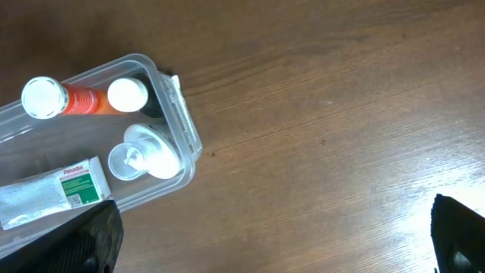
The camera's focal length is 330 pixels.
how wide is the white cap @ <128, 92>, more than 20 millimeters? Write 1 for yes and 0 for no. 1
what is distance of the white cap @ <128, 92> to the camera ~11.1 inches.
